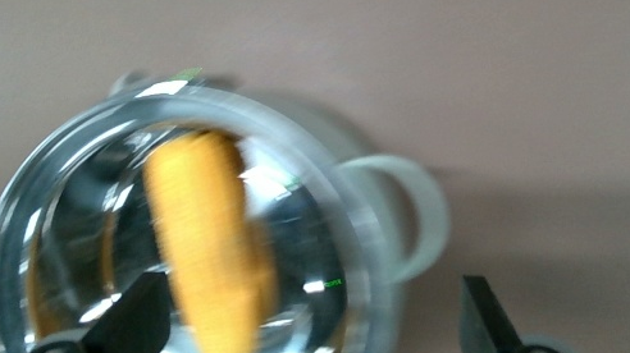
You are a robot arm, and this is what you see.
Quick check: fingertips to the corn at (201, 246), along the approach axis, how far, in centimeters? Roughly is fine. 13 cm
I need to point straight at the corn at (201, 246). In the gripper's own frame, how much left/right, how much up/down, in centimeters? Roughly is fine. Left 8 cm and down 4 cm
